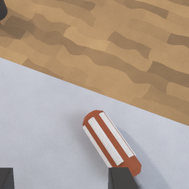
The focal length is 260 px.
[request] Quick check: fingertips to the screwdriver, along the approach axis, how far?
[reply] Around 4.2 centimetres
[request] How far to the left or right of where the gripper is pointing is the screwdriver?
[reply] 2.7 centimetres right
